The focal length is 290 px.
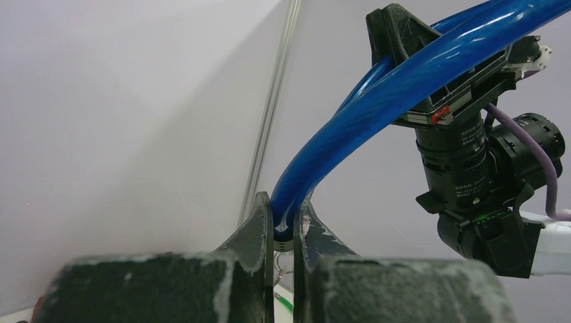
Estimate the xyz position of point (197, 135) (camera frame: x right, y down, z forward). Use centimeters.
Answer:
(-24.9, -7.2, 78.4)

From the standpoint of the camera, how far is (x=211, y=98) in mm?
786

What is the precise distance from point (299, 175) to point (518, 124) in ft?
0.94

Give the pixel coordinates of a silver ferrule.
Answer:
(283, 246)

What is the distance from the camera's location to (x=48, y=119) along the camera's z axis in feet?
1.71

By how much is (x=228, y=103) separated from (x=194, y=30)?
0.699 ft

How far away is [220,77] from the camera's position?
2.598 feet

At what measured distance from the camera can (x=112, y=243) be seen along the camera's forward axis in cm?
67.1

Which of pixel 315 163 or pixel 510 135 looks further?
pixel 510 135

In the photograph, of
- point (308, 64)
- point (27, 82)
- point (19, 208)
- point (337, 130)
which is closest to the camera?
point (337, 130)

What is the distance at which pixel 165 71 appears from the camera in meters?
0.67

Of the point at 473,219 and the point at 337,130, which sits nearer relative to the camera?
the point at 337,130

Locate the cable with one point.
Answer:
(377, 101)

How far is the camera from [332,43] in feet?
2.83

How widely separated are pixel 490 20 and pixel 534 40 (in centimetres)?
25.8

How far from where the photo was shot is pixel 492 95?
236 mm

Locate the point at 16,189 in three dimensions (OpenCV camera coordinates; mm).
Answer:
(-486, 48, 512)

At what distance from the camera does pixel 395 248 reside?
73.5cm

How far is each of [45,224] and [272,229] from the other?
26.24 inches
